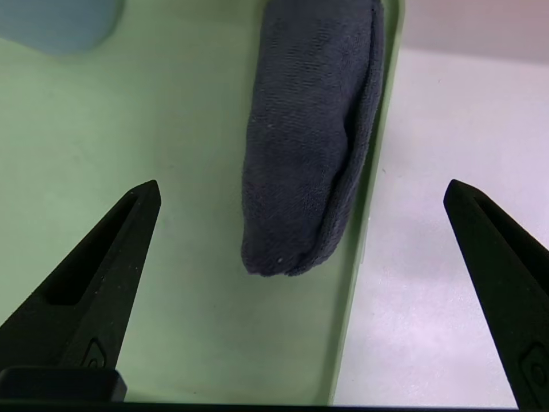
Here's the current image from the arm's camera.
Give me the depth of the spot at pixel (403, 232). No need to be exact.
Around 8 inches.
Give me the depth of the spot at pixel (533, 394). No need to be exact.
Around 3 inches.
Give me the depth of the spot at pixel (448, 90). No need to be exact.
Around 8 inches.
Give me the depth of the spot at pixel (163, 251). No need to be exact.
Around 8 inches.
